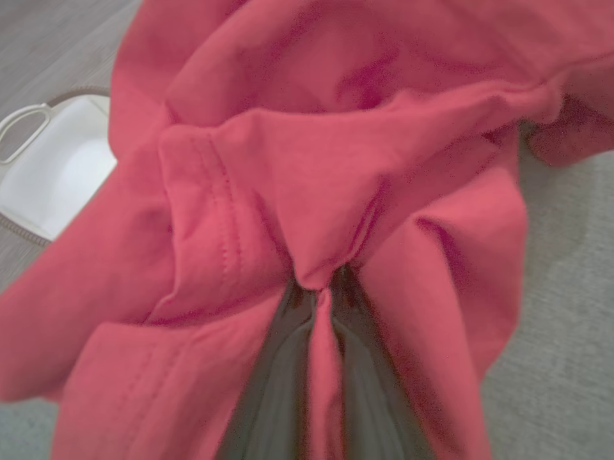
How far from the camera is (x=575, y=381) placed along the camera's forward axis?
92mm

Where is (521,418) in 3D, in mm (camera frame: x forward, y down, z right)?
(90, 59, 67)

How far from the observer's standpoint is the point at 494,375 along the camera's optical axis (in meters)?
0.096

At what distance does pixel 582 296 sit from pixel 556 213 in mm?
34

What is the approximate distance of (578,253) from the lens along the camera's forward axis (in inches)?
4.36

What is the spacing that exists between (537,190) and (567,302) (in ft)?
0.155

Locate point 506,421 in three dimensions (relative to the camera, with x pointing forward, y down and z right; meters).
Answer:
(0.090, 0.060, 0.062)

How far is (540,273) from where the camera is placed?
10.9 centimetres

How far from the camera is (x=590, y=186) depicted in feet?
0.405

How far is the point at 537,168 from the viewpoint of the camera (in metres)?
0.129

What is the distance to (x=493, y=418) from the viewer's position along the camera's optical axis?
9.0cm

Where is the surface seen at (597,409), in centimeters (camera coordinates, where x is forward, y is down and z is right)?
(8.8, 5.7, 9.2)

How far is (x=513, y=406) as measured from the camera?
91 millimetres

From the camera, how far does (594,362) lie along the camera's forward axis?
3.70 inches
